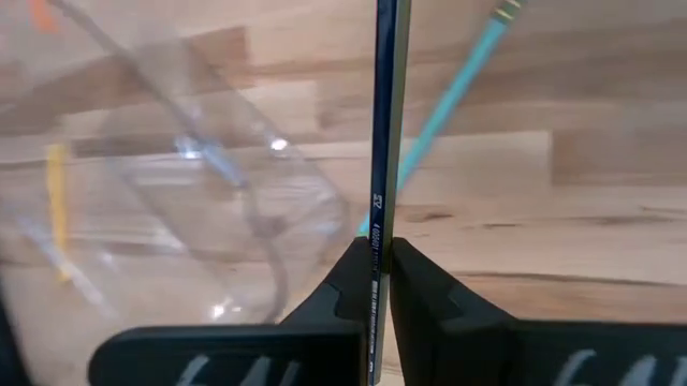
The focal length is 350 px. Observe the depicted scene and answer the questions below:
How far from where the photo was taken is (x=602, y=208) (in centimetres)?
19.4

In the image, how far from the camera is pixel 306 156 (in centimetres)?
25.4

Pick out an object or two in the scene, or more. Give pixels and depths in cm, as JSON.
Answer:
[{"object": "thin dark stick", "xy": [383, 118], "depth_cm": 9.1}, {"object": "pale teal pencil", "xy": [451, 97], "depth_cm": 20.8}]

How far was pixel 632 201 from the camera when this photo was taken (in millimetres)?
188

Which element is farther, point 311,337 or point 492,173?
point 492,173

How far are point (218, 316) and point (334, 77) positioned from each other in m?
0.243

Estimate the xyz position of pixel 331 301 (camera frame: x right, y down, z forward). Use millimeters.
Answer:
(-4, 20, 66)

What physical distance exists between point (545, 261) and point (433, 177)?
85mm

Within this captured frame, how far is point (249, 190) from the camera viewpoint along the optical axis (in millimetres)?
279

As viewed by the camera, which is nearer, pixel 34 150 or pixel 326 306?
pixel 326 306

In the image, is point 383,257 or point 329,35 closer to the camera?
point 383,257

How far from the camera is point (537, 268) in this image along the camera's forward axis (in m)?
0.214

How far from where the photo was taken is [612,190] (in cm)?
19.0

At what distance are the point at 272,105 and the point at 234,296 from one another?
6.83 inches

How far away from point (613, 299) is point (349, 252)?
0.195 metres

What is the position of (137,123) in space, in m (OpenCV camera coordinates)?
(-0.188, -0.063, 0.306)

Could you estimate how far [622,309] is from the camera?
7.94 inches

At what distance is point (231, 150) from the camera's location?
0.277 m
